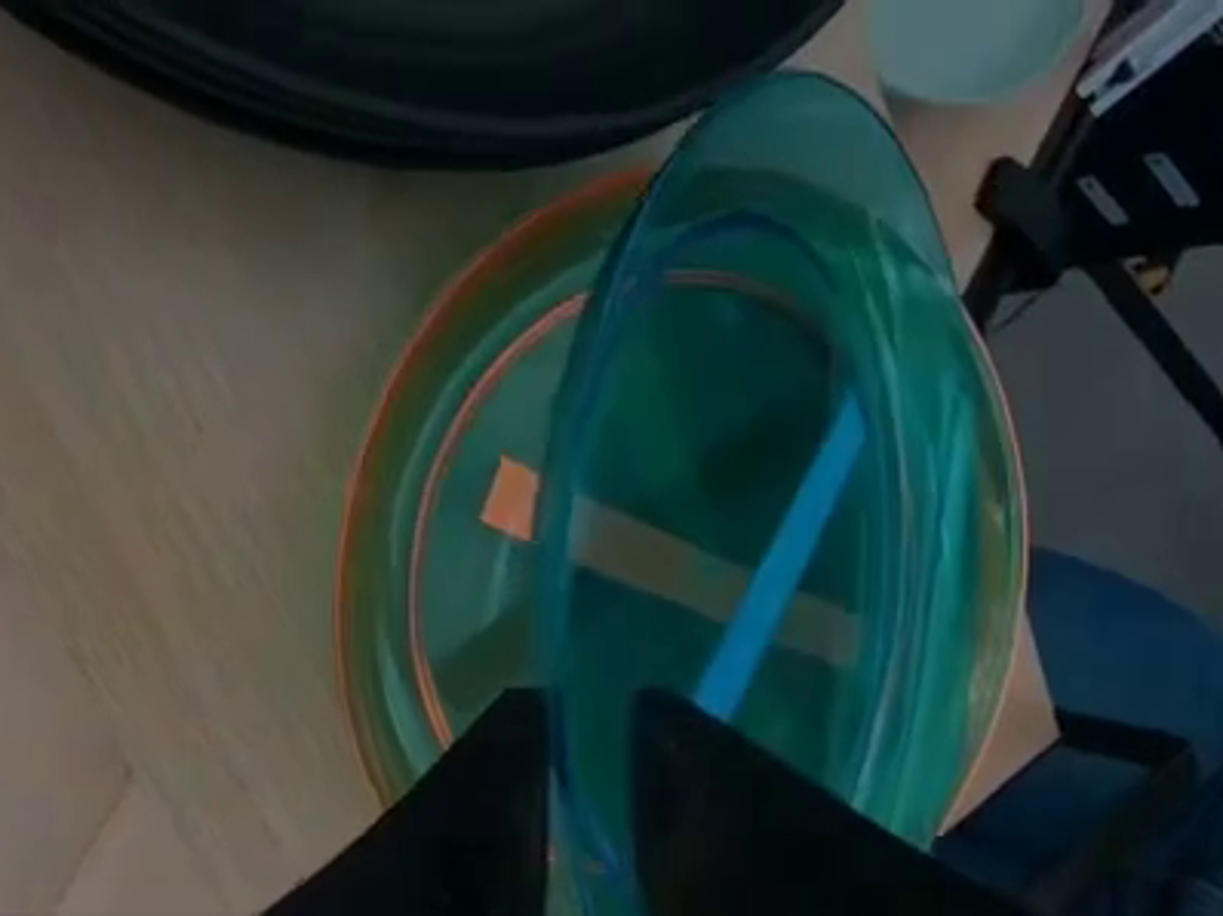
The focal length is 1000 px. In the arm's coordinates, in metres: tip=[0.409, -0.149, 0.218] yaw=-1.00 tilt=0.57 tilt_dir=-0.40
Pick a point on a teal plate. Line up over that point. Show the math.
Teal plate: pixel (794, 496)
Going straight down, the gripper lands at: (388, 666)
Gap right in the image: about 0.080 m
Gap up in the image: about 0.029 m
Image right, in the arm's axes = (cos(yaw), sin(yaw)) = (cos(-1.00), sin(-1.00)) = (0.540, -0.841)
Image up, in the arm's axes = (-sin(yaw), cos(yaw)) = (0.841, 0.540)
Move = gap right * image right + gap up * image up = 0.080 * (0.540, -0.841) + 0.029 * (0.841, 0.540) = (0.068, -0.052) m
New position = tip + move = (0.409, -0.149) + (0.068, -0.052) = (0.477, -0.201) m
Length of the move = sqrt(0.068^2 + (-0.052)^2) = 0.086 m
Lined up already (within 0.02 m)? 0.086 >= 0.02, so no
